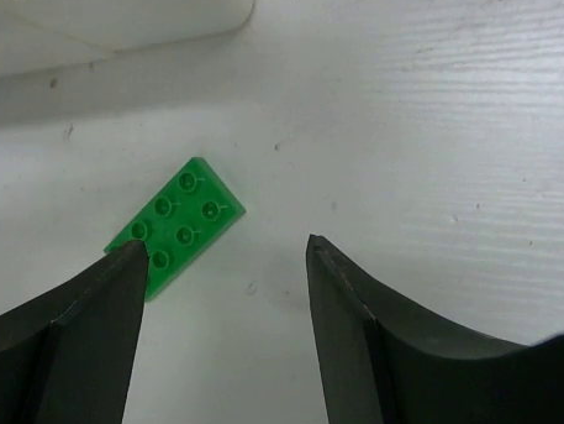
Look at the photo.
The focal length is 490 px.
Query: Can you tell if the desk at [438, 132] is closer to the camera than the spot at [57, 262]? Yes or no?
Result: yes
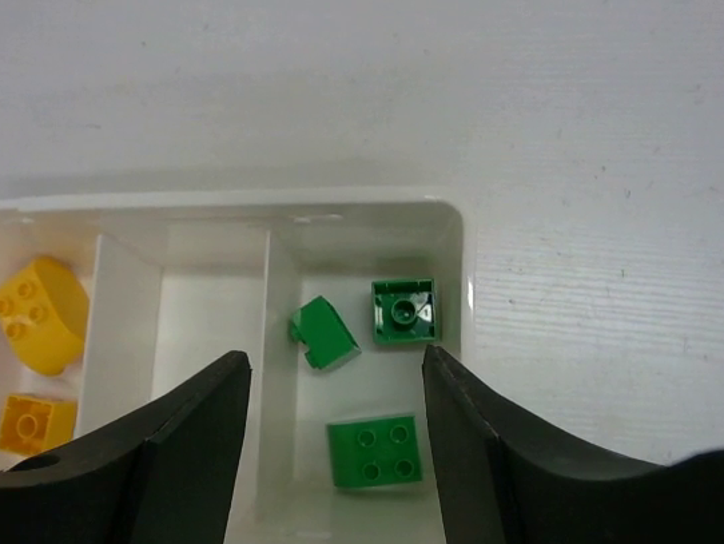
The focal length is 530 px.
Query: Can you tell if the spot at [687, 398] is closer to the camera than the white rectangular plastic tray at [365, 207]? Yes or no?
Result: no
